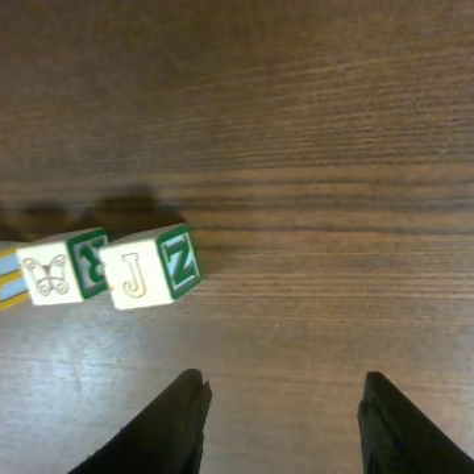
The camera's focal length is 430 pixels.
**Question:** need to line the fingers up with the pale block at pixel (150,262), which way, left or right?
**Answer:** Left.

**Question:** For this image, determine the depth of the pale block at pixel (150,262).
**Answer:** ~7.0 inches.

